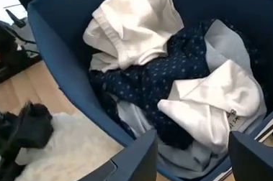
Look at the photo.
Test item: indicate whether the navy bin at pixel x=54, y=35 is located left or right of the gripper. Answer: left
From the hand camera, give the navy bin at pixel x=54, y=35's vertical offset from the gripper centerline. Report lengths in centimetres. Just the number. Positive means up. Answer: +2.1
How far ahead, along the approach direction, is the navy bin at pixel x=54, y=35 from the gripper fingers, in centimetres? Just the number. Answer: 30.0
